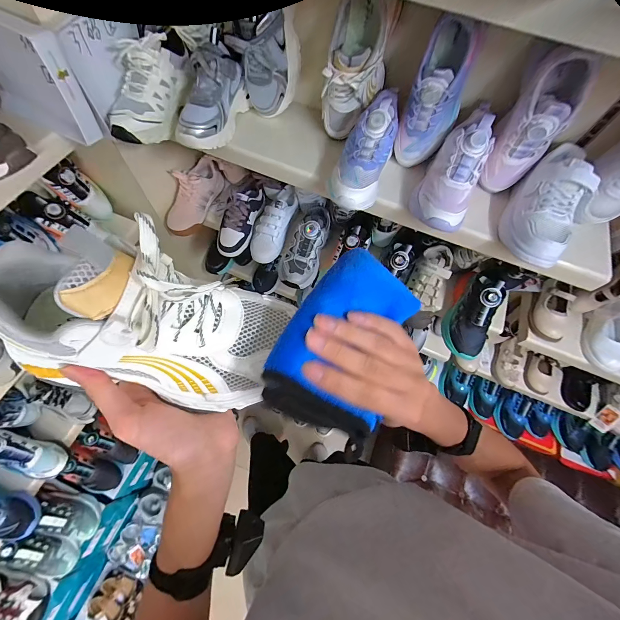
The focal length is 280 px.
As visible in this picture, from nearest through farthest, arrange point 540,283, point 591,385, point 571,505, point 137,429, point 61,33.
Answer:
point 137,429
point 571,505
point 61,33
point 540,283
point 591,385

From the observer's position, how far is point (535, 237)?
45.2 cm

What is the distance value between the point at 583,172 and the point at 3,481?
1.476 metres

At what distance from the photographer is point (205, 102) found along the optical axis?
1.699 ft

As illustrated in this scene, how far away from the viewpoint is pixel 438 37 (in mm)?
431

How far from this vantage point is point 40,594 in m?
0.864

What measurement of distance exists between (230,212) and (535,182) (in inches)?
26.05

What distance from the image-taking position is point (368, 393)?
21.4 cm

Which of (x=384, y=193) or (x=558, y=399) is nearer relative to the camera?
(x=384, y=193)

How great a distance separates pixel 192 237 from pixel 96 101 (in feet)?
1.682

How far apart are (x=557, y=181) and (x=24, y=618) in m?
1.716

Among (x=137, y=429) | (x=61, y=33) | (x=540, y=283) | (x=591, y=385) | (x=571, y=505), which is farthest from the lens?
(x=591, y=385)

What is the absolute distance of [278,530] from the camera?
0.464 meters

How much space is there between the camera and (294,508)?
18.99 inches

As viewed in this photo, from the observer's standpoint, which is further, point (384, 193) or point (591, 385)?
point (591, 385)

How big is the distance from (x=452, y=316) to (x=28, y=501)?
1231mm

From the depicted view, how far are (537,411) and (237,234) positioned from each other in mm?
1273

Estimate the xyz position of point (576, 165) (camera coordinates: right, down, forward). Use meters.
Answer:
(0.428, -0.233, 0.455)

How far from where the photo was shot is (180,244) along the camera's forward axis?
0.991m

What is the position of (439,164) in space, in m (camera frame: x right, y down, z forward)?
(0.231, -0.259, 0.503)

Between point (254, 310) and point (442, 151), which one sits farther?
point (442, 151)

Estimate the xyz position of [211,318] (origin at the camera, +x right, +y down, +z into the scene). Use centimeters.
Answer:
(-7.5, 0.6, 21.6)

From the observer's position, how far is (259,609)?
303 mm
